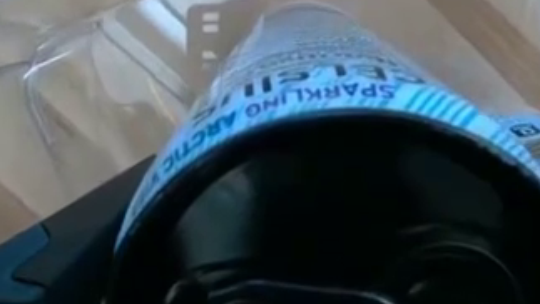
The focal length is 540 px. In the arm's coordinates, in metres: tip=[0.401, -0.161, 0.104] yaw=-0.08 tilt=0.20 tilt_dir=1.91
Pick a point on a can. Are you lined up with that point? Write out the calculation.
Can: pixel (351, 248)
Where the gripper would land: (326, 173)
Offset right in the picture ≈ 0.002 m
Offset up in the picture ≈ 0.007 m, after correcting for the viewing angle (in raw pixels, the point is below the landing spot)
Picture right, in the arm's axes = (cos(yaw), sin(yaw)) = (cos(-0.08), sin(-0.08)) = (0.997, -0.080)
Picture up, in the arm's axes = (-sin(yaw), cos(yaw)) = (0.080, 0.997)
Move = offset right · picture right + offset up · picture up = 0.002 · (0.997, -0.080) + 0.007 · (0.080, 0.997) = (0.003, 0.007) m
Target = tip + move = (0.401, -0.161) + (0.003, 0.007) = (0.404, -0.154) m
Distance to move = √(0.003² + 0.007²) = 0.008 m
Lined up (within 0.02 m)? 0.008 < 0.02, so yes
